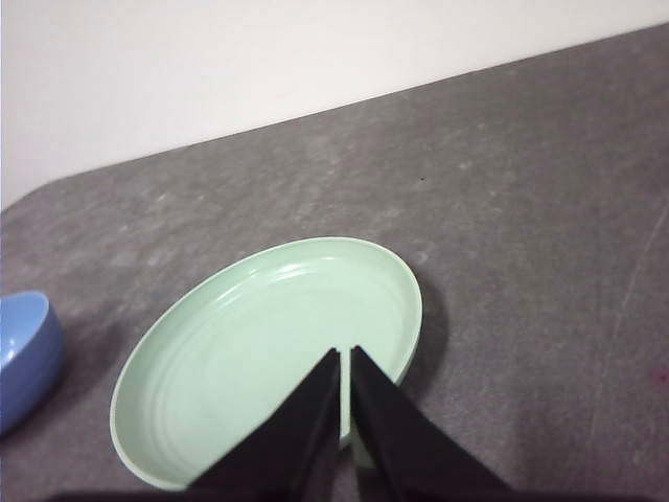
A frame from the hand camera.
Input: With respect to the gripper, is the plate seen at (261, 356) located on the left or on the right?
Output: left
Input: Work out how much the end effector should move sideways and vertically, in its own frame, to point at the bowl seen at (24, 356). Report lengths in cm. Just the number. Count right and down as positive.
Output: (-21.4, 10.9)
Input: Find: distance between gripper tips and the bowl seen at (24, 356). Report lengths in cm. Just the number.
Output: 29.3
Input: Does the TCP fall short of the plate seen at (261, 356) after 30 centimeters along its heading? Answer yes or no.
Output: no
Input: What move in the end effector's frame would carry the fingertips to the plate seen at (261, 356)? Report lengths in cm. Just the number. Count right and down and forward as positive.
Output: (-5.4, 10.7, 16.2)
